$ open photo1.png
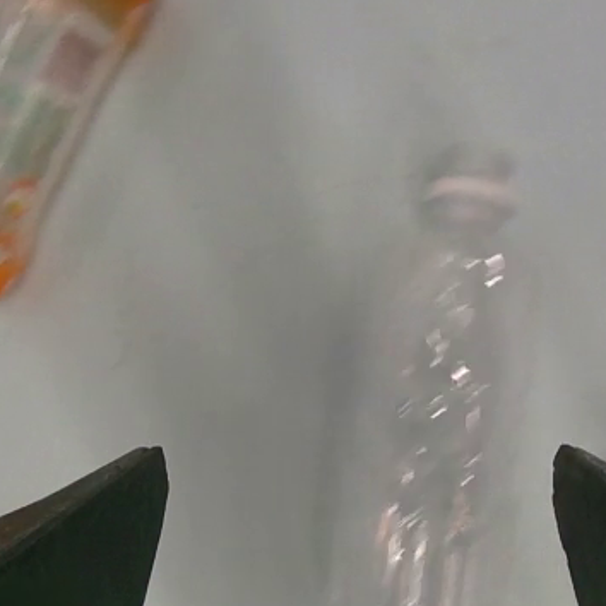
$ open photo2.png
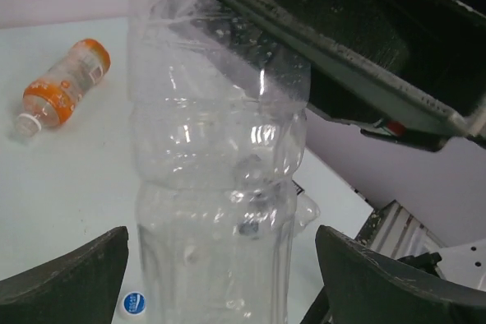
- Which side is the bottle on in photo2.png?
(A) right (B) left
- B
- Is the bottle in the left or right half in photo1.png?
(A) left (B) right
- A
